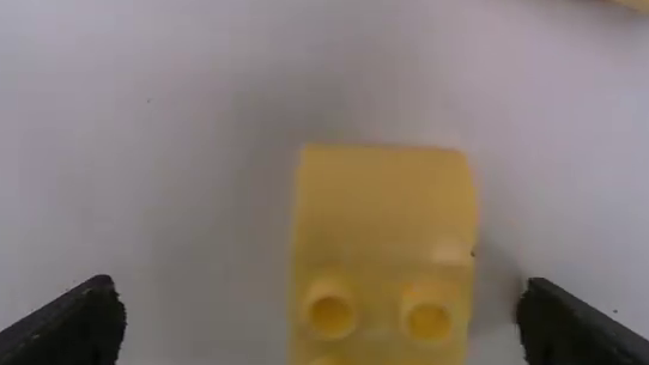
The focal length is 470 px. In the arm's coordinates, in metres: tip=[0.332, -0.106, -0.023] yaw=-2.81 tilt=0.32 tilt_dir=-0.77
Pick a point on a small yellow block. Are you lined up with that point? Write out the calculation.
Small yellow block: pixel (383, 214)
Going straight down, the gripper lands at: (317, 303)
Error right in the picture ≈ 0.013 m
Error up in the picture ≈ 0.023 m
Picture right, in the arm's axes = (cos(yaw), sin(yaw)) = (cos(-2.81), sin(-2.81)) = (-0.946, -0.326)
Picture up, in the arm's axes = (-sin(yaw), cos(yaw)) = (0.326, -0.946)
Move = error right * picture right + error up * picture up = 0.013 * (-0.946, -0.326) + 0.023 * (0.326, -0.946) = (-0.005, -0.026) m
New position = tip + move = (0.332, -0.106) + (-0.005, -0.026) = (0.327, -0.132) m
Distance to move = sqrt((-0.005)^2 + (-0.026)^2) = 0.026 m
Lined up (within 0.02 m)? 0.026 >= 0.02, so no
